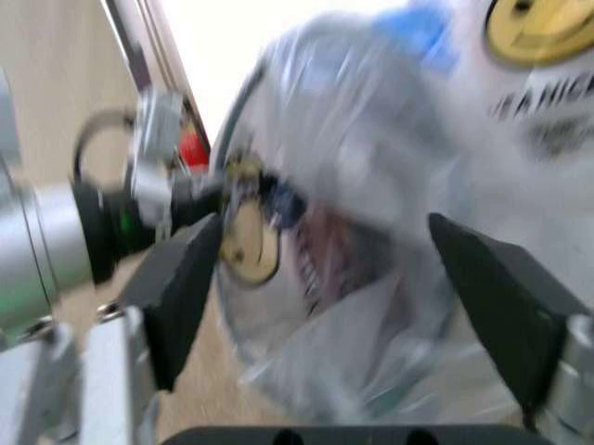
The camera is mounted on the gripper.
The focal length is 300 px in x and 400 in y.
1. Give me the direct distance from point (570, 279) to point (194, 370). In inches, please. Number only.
30.9
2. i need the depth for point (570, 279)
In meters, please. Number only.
0.404
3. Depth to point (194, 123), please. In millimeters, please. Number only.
948
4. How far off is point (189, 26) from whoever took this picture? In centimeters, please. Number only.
75.0
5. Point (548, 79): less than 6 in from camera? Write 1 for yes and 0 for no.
0
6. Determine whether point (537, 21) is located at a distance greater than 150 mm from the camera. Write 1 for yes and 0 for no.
1
